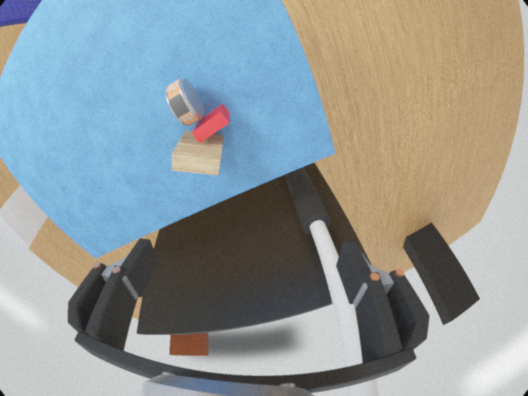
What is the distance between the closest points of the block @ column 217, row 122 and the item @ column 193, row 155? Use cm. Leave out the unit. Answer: 0.5
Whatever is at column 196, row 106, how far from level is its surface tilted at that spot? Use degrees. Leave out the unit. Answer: 89
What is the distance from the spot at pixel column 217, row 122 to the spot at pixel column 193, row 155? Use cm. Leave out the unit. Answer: 7.1
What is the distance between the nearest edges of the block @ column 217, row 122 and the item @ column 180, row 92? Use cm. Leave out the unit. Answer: 0.6
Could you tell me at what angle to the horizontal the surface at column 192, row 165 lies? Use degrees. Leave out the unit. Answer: 0
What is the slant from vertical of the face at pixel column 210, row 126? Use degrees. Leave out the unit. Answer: 90
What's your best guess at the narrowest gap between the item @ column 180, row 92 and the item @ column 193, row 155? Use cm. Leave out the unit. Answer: 3.1
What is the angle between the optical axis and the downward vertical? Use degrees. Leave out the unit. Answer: 40
